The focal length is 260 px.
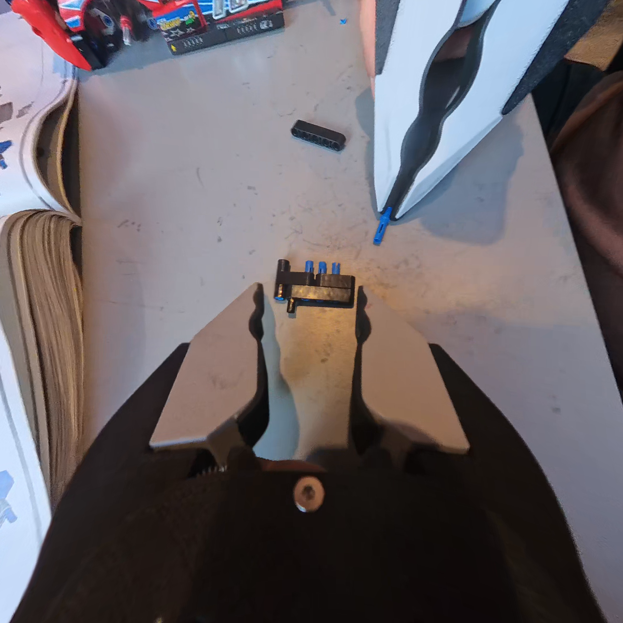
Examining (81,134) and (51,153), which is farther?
(81,134)

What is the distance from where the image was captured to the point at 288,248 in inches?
6.57

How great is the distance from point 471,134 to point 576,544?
0.638ft

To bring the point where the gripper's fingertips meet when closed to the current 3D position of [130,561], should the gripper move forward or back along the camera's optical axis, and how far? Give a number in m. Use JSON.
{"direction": "back", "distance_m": 0.111}

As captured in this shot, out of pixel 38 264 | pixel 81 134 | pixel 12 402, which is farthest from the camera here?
pixel 81 134

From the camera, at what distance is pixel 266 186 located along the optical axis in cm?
18.0

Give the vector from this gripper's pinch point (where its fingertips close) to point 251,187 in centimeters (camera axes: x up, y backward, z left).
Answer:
(7.1, -2.8, 4.1)

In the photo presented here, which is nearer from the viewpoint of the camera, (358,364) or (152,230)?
(358,364)

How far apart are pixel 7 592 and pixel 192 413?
15.4cm

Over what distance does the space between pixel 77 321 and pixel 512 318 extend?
258 mm

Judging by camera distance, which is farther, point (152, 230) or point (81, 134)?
point (81, 134)

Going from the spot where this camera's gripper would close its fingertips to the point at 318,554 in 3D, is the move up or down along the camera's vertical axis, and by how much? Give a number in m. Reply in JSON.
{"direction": "down", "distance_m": 0.055}

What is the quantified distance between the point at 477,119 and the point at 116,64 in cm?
29.2

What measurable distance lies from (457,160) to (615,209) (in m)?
0.12

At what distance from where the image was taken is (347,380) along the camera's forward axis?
0.14 metres

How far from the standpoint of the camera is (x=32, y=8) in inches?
7.29

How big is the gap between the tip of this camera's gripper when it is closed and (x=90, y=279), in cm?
14.9

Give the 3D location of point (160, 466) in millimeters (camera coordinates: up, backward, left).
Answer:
(-34, -58, 33)

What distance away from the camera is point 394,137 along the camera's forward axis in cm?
13.3

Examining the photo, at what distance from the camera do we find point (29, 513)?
12.2cm

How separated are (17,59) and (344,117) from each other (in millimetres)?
305

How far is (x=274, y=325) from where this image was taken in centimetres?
15.5

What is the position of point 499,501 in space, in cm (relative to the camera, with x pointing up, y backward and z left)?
(-3.8, -5.2, -3.7)

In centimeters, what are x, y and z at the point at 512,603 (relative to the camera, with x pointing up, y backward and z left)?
(-4.3, -3.8, -2.9)

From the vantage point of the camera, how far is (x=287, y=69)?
0.20 meters

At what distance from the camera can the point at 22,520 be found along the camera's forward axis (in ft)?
0.40

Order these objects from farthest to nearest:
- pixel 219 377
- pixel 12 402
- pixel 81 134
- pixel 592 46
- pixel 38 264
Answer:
pixel 592 46 → pixel 81 134 → pixel 38 264 → pixel 12 402 → pixel 219 377
